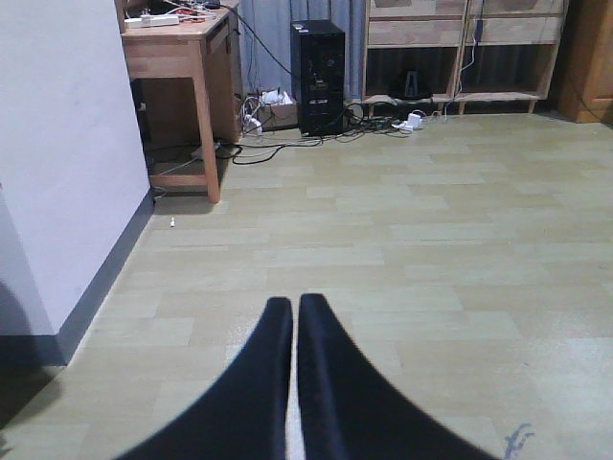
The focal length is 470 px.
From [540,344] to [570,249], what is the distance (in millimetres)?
567

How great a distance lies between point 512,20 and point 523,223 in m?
1.554

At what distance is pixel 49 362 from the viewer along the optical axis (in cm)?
131.3

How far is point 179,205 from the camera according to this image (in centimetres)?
214.5

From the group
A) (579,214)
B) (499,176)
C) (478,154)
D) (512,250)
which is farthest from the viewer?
(478,154)

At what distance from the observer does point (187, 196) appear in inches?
87.16

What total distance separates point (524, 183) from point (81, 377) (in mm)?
1993

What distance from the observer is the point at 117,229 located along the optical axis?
1680 mm

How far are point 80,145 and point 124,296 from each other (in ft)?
1.678

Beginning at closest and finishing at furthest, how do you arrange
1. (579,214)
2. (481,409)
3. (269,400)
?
(269,400)
(481,409)
(579,214)

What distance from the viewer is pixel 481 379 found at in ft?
4.093

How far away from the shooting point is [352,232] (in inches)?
75.00

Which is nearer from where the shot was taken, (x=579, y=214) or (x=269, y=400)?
(x=269, y=400)

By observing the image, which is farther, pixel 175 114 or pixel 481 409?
pixel 175 114

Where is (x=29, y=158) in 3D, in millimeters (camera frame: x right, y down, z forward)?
(-648, -128, 1153)

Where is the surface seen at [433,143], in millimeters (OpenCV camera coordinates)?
(790, -393, 2739)

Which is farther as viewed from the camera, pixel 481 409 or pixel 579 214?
pixel 579 214

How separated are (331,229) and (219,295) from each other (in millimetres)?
572

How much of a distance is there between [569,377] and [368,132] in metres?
1.932

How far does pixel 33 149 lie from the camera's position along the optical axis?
45.98 inches

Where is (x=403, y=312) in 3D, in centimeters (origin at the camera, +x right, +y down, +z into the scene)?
(33.3, 31.6, 147.6)

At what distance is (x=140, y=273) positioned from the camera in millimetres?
1689

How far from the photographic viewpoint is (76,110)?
139.7cm
